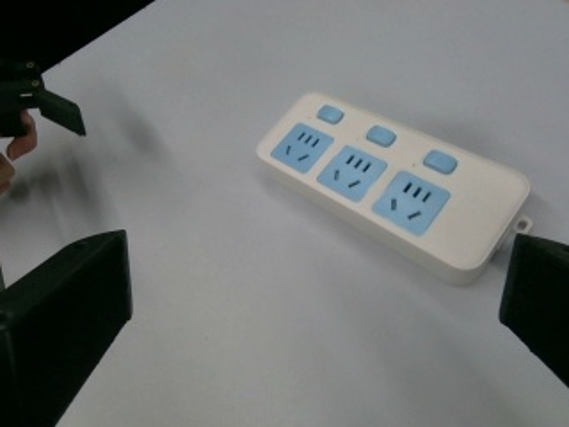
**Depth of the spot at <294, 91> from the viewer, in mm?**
Estimated at 338 mm.

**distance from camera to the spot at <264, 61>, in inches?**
About 14.5 in.

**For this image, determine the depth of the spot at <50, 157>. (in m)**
Somewhere near 0.388 m.

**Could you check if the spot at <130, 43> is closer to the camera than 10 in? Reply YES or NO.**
NO

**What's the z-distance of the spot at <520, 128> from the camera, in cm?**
26.3 cm.

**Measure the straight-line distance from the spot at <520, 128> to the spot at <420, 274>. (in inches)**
They're about 4.9 in apart.

